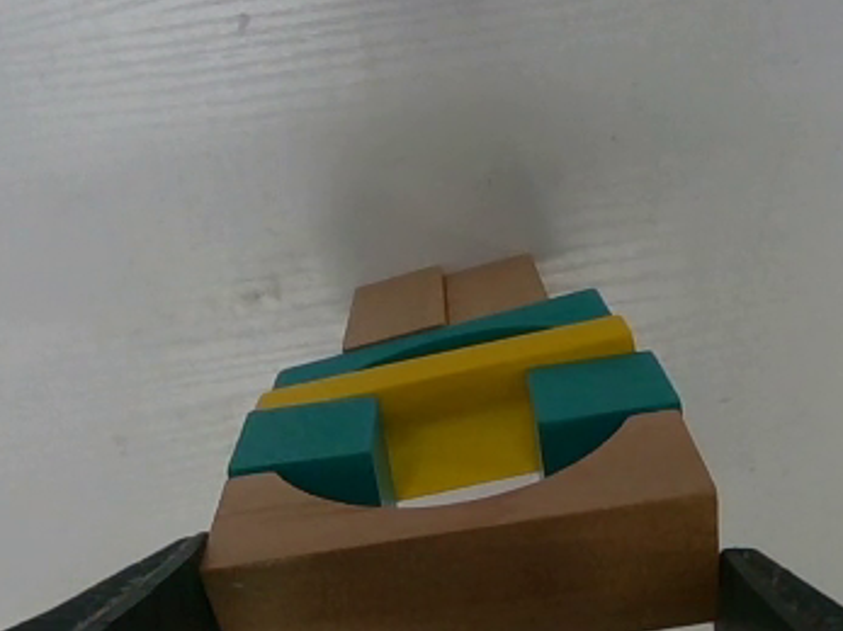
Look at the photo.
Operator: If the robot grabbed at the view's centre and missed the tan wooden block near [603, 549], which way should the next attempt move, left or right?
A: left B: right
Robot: B: right
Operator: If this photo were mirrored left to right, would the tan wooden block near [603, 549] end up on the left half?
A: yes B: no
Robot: A: yes
